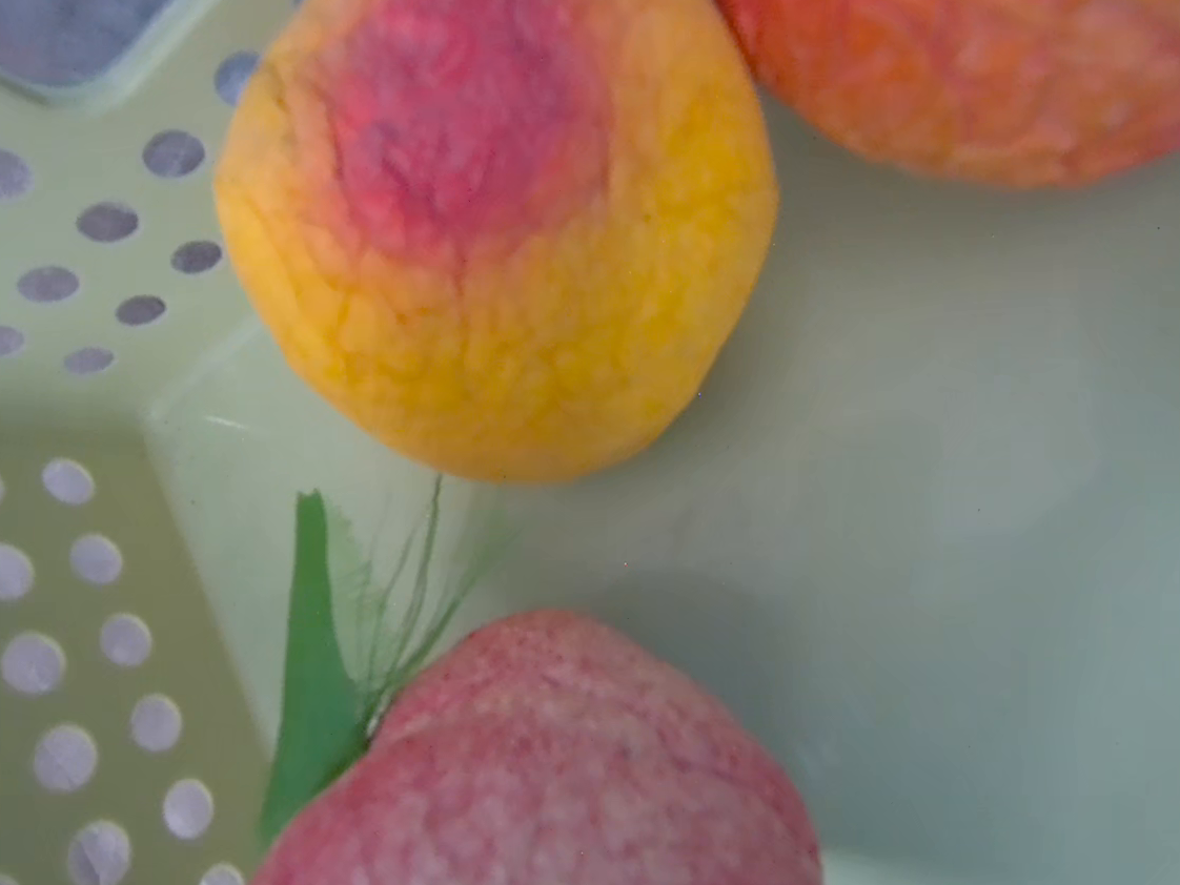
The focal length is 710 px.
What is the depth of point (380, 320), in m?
0.07
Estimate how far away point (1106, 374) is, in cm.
9.1
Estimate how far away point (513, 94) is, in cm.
6.3
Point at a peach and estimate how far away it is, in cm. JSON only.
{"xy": [500, 179], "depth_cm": 6.3}
